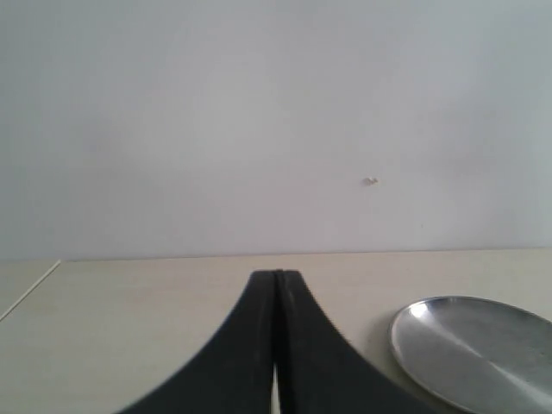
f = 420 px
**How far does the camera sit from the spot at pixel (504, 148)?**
25.6 inches.

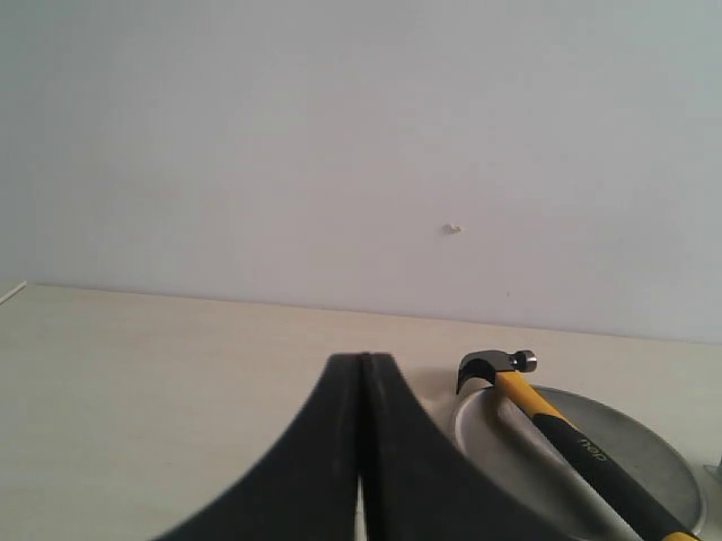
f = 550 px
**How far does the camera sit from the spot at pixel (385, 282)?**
27.9 inches.

